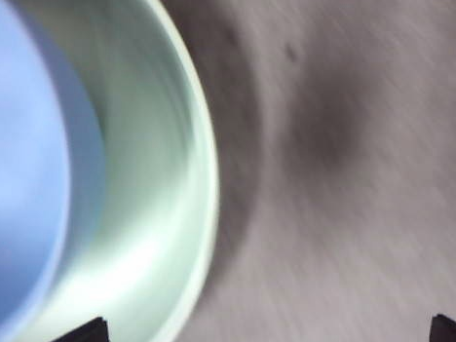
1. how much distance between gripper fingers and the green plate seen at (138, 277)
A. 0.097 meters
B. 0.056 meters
A
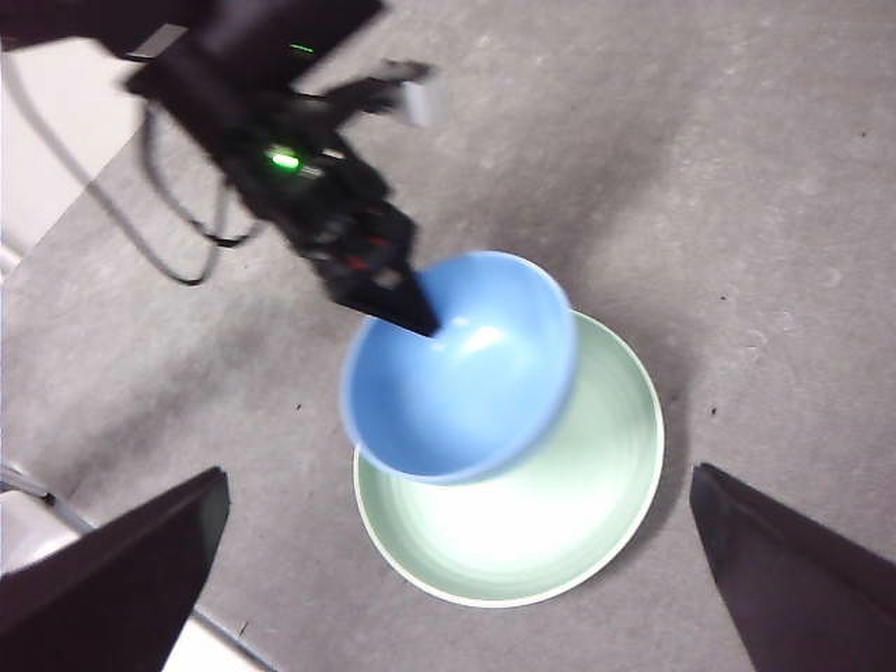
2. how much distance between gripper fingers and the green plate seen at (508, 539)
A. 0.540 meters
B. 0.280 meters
B
